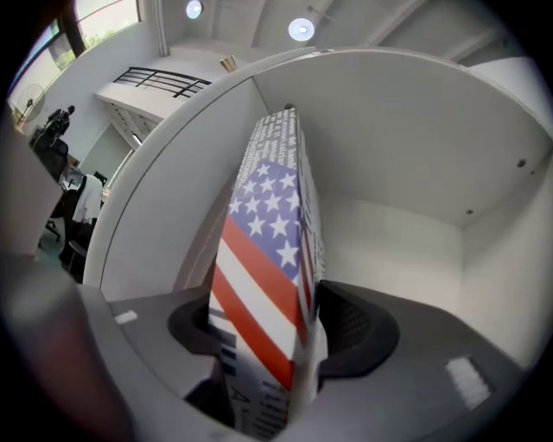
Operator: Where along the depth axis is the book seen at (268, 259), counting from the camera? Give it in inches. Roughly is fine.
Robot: 2 in
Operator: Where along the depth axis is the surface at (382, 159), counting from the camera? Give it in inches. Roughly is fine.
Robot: 6 in
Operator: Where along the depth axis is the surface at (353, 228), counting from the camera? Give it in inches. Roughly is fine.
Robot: 9 in
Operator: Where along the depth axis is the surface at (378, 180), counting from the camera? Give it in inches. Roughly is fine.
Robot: 7 in
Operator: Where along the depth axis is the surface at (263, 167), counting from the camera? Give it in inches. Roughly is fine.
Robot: 3 in
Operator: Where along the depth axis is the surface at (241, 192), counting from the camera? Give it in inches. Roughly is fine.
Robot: 3 in
